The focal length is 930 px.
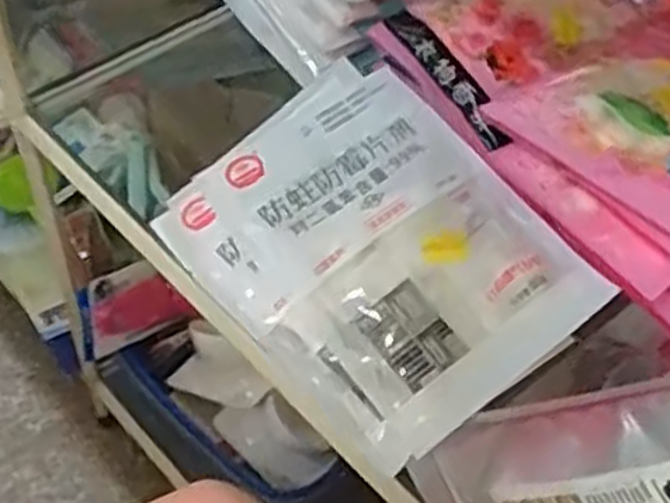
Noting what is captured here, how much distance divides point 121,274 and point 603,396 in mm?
448

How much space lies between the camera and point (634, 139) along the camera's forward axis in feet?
1.649

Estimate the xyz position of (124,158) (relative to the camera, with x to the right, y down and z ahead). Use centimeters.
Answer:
(-23.5, -10.4, 103.4)

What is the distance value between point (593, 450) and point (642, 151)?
159mm

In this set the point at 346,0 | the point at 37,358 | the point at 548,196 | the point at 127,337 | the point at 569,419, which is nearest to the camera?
the point at 569,419

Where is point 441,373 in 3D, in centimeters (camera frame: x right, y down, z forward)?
(5.2, 5.9, 45.4)

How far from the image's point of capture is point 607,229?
0.520m

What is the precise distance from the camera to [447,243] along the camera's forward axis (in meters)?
0.476

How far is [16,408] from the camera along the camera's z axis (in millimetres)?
1010

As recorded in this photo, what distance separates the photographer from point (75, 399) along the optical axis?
1.013 meters

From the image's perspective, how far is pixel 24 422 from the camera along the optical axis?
1002mm

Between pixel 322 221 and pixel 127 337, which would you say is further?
pixel 127 337

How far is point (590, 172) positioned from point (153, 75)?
22.06 inches

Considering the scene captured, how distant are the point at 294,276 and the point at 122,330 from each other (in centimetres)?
37.1

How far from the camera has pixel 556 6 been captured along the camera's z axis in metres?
0.595

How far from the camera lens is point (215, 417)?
2.634 feet

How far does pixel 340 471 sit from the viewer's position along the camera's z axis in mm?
779

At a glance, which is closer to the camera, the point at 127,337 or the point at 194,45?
the point at 127,337

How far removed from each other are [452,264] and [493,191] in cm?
5.7

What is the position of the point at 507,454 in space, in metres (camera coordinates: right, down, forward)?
(0.086, 0.101, 0.467)

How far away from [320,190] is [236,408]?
1.159ft

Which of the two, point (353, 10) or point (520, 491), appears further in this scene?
point (353, 10)

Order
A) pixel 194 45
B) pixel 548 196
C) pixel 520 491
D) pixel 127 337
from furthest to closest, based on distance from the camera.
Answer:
1. pixel 194 45
2. pixel 127 337
3. pixel 548 196
4. pixel 520 491
